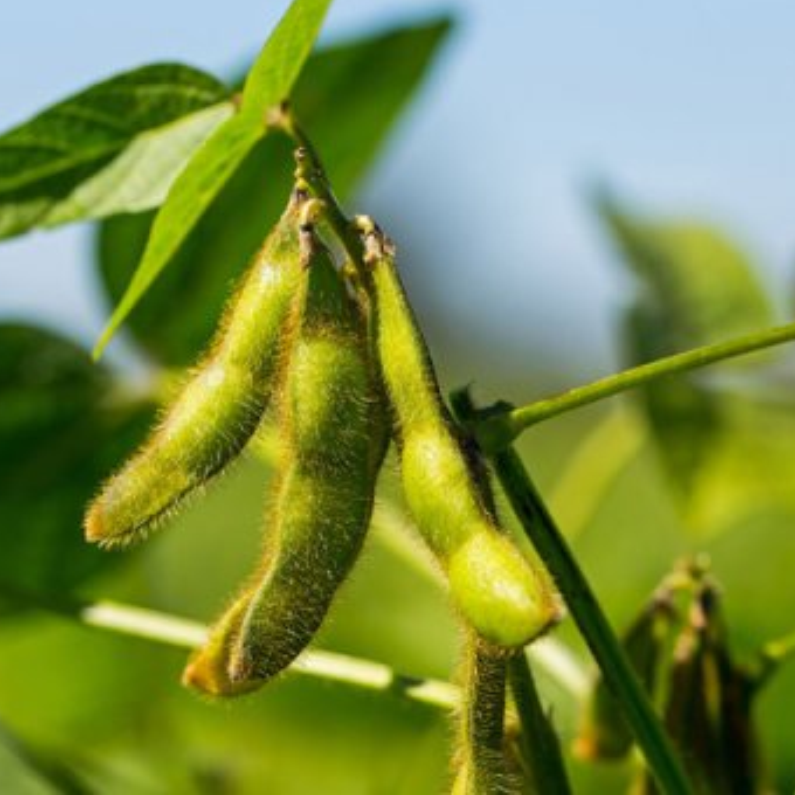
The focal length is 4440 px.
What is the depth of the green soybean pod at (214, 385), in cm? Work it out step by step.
Edges: (310, 200), (86, 539)
Real span ≈ 4.2 cm
Apparent span = √((310 − 86)² + (539 − 200)²) = 406 px
Distance from the camera = focal length × real span ÷ apparent span = 4440 × 4.2 ÷ 406 = 45.9 cm
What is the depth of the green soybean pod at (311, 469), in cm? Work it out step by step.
Edges: (335, 259), (204, 693)
Real span ≈ 4.6 cm
Apparent span = √((335 − 204)² + (693 − 259)²) = 453 px
Distance from the camera = focal length × real span ÷ apparent span = 4440 × 4.6 ÷ 453 = 45.1 cm
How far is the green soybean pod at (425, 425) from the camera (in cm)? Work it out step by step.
Edges: (355, 219), (549, 630)
Real span ≈ 4.5 cm
Apparent span = √((549 − 355)² + (630 − 219)²) = 454 px
Distance from the camera = focal length × real span ÷ apparent span = 4440 × 4.5 ÷ 454 = 44.0 cm
